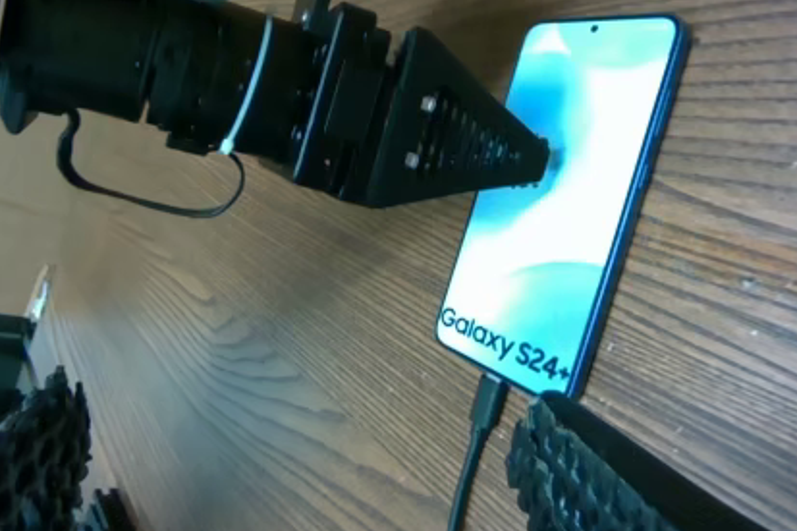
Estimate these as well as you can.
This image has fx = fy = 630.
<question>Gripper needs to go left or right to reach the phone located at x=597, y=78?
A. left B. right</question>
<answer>B</answer>
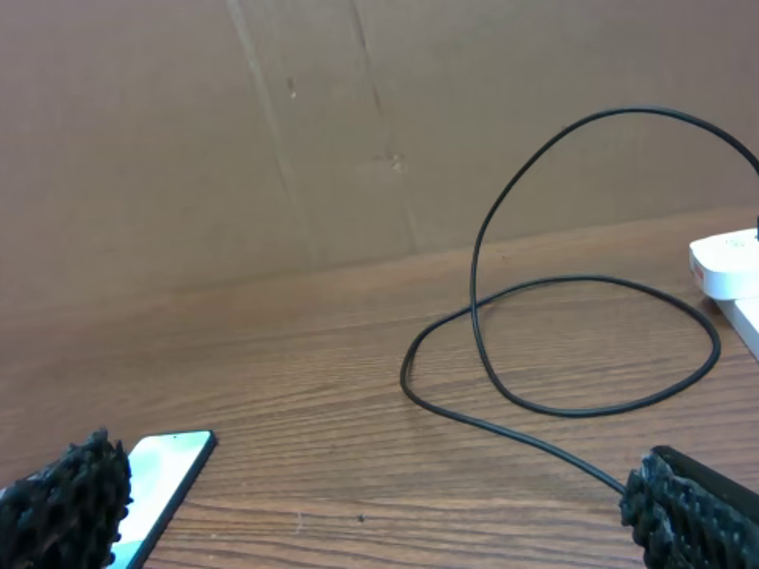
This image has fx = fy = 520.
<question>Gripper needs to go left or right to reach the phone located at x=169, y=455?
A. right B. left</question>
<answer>B</answer>
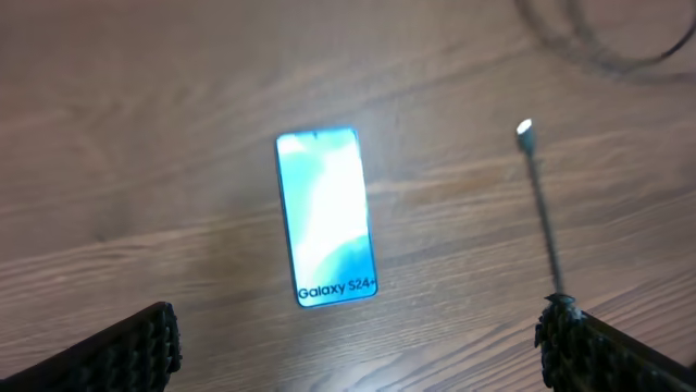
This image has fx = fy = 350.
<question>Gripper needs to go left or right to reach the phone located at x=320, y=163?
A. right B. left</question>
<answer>B</answer>
